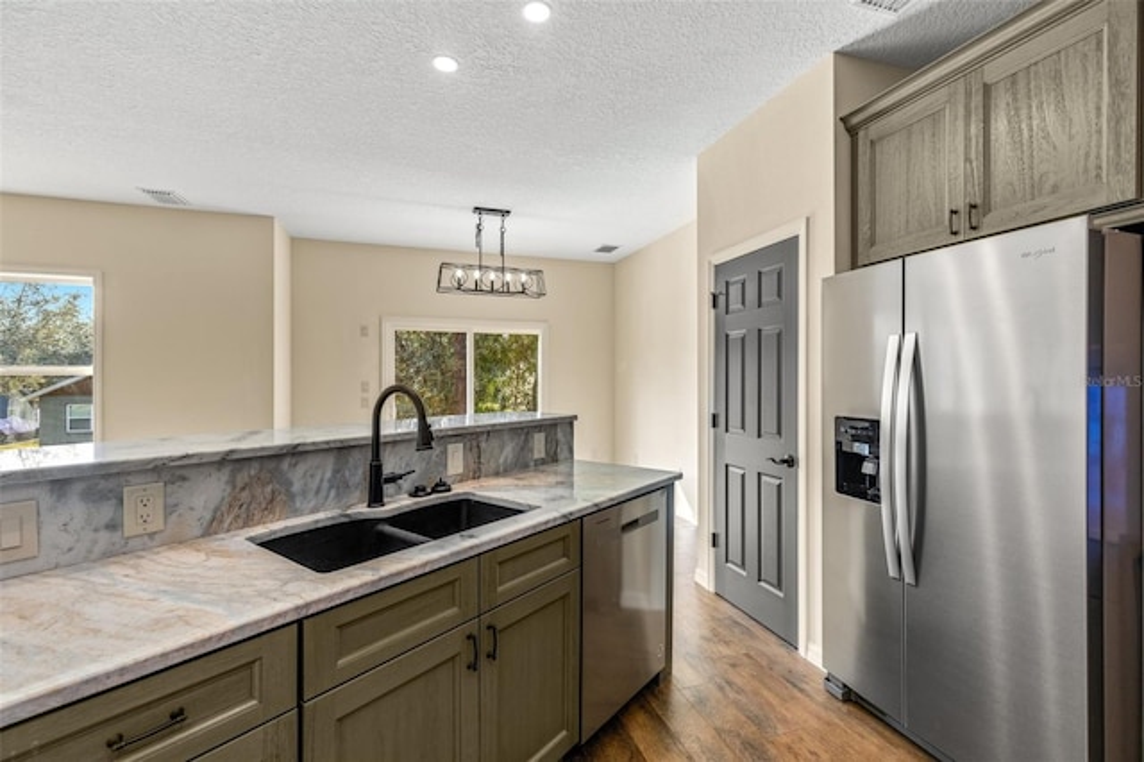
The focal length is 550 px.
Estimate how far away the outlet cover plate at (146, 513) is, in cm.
140.8
